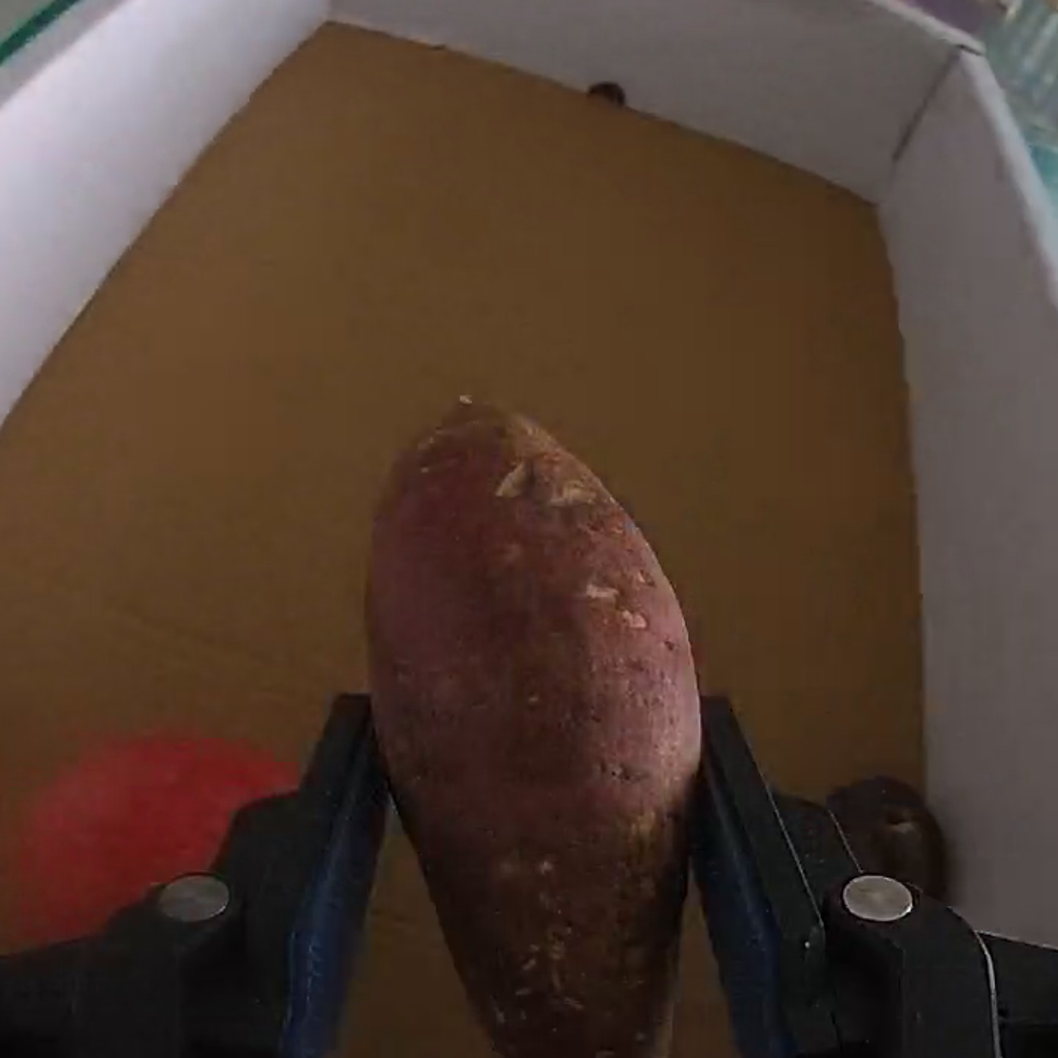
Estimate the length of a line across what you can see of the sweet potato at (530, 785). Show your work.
Real span ≈ 3.3 cm
Edges: (397, 795), (695, 774)
Span in the image = √((695 - 397)² + (795 - 774)²) = 299 px
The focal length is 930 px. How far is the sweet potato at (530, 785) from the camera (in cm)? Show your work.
Distance from the camera = focal length · real span / span in the image = 930 · 3.3 / 299 = 10.3 cm
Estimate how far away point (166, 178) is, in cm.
28.8
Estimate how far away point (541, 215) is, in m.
0.343
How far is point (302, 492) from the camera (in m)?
0.250
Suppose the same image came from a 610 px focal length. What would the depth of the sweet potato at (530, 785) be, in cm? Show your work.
Distance from the camera = focal length · real span / span in the image = 610 · 3.3 / 299 = 6.7 cm
